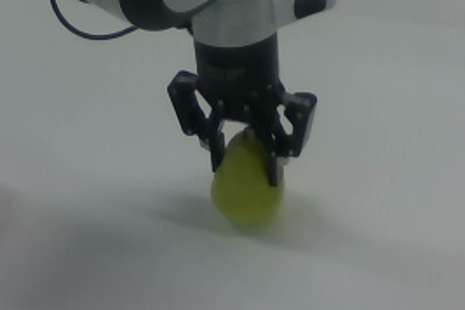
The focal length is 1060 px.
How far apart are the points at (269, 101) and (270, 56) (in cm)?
4.8
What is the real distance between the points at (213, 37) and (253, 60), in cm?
4.5
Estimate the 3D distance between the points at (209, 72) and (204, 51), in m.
0.021
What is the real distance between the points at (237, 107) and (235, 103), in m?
0.004
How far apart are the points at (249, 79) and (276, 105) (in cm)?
4.6
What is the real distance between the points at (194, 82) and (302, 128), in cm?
10.9
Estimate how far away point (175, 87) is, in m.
0.989
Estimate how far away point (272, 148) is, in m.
0.975
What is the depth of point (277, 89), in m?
0.952
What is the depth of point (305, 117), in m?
0.935
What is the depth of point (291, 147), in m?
0.962
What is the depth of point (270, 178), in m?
0.999
